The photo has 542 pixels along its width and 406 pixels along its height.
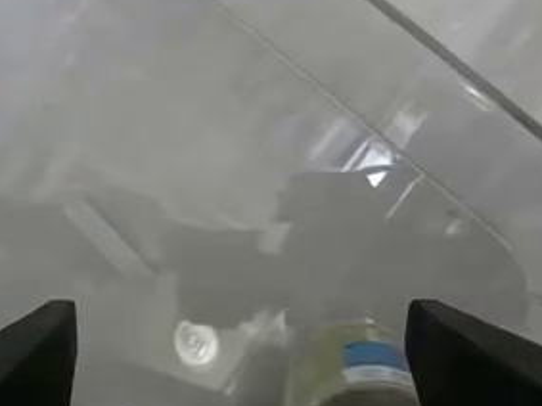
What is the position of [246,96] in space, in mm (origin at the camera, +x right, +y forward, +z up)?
(-9, 219, 37)

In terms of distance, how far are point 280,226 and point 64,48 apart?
0.10 meters

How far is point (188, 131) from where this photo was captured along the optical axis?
0.22 meters

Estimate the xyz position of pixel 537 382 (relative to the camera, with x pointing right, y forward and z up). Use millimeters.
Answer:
(31, 78, -21)

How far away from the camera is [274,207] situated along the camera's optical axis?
8.62 inches

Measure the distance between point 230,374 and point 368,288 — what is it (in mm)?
57

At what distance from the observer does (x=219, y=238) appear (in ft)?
0.72

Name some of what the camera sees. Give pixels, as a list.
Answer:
- clear bin wall (202, 96)

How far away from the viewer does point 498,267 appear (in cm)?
21.4

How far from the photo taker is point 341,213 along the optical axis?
0.713 feet

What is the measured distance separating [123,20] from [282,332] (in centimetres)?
12.6

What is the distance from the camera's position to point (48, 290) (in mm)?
225

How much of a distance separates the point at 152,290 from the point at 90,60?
8.7 cm

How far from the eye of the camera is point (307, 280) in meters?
0.22

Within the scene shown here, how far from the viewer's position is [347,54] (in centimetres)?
21.7
